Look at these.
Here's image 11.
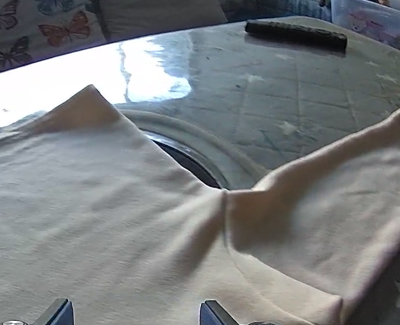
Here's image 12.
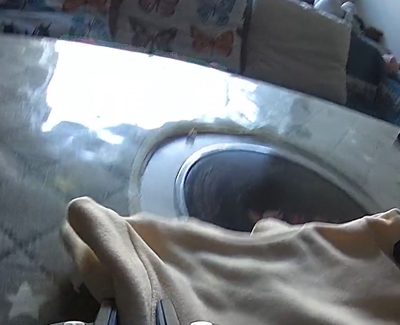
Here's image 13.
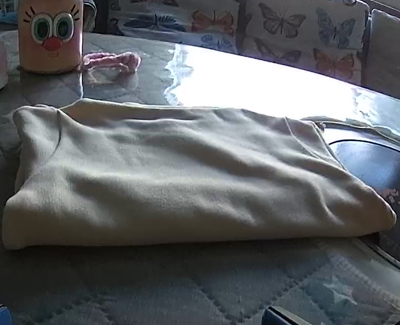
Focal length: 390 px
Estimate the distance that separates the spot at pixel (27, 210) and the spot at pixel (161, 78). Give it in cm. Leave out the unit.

31.5

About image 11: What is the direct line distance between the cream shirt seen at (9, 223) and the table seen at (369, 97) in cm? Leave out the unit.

38.8

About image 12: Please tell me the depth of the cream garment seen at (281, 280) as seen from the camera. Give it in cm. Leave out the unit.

21.9

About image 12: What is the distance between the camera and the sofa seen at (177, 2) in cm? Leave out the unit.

169.4

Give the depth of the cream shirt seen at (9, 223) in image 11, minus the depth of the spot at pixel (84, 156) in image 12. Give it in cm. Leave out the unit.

-8.2

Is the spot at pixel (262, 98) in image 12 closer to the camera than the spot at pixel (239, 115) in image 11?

no

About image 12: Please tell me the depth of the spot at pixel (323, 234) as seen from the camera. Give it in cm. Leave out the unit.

25.6

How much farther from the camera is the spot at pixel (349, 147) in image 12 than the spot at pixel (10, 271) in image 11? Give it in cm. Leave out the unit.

35.7

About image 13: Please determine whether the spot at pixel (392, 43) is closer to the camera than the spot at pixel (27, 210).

no

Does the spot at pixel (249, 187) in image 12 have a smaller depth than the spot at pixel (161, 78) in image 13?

yes

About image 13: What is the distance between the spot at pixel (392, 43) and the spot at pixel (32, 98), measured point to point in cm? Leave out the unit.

189.4

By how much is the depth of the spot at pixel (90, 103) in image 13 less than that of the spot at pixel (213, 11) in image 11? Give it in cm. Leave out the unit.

157.0

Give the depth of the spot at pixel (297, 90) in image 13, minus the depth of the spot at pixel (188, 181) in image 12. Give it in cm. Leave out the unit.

21.2

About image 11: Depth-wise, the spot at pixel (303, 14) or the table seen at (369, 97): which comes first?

table seen at (369, 97)

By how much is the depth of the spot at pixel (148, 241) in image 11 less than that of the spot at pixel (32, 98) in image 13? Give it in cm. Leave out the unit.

16.1

